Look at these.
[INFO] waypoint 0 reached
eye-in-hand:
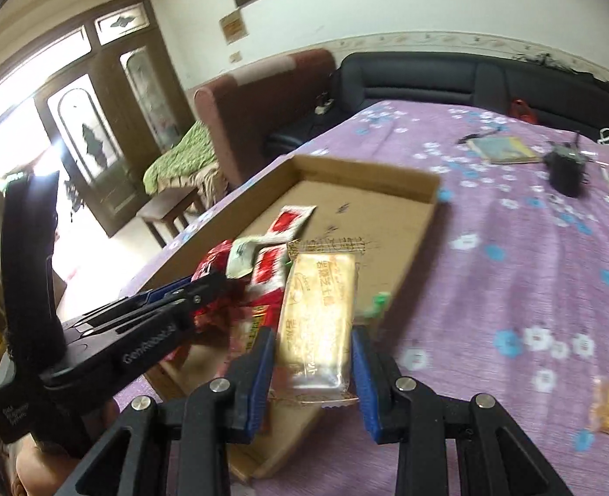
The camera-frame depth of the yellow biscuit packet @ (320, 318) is 12.2 cm.
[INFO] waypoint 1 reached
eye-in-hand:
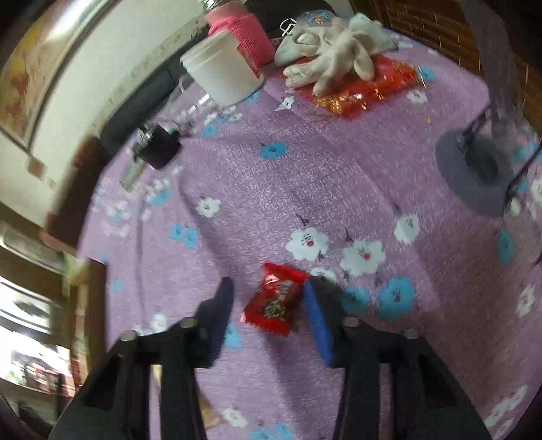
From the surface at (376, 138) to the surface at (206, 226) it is 16.6 cm.
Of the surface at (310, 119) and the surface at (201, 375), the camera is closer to the surface at (201, 375).
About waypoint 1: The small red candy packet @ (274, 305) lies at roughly 11.8 cm from the camera.
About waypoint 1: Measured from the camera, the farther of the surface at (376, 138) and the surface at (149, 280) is the surface at (149, 280).
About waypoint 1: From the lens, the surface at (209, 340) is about 7.3 cm away.
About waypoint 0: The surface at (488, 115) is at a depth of 42.0 cm.
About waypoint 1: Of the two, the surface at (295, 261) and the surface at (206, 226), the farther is the surface at (206, 226).
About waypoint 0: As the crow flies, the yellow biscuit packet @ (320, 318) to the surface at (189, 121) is 352.5 cm.
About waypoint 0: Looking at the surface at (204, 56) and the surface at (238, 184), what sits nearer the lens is the surface at (238, 184).
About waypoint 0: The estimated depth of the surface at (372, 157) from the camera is 38.2 cm.
